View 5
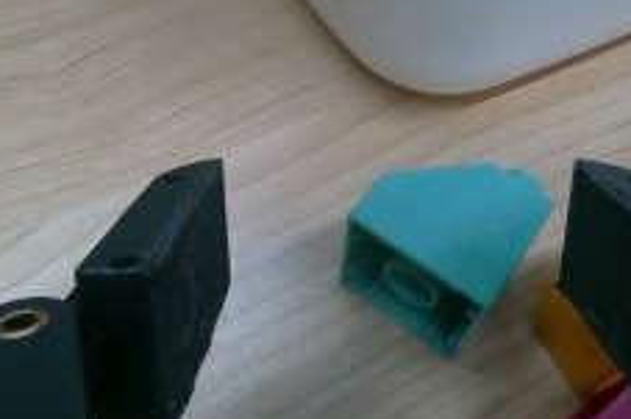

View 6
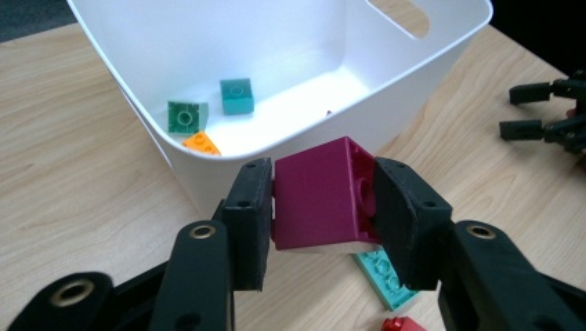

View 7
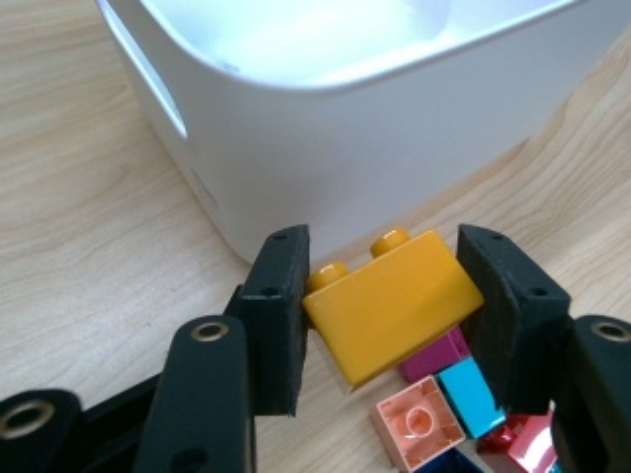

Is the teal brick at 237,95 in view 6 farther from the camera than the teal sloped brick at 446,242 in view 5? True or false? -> True.
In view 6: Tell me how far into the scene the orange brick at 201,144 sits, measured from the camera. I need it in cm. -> About 27.5 cm.
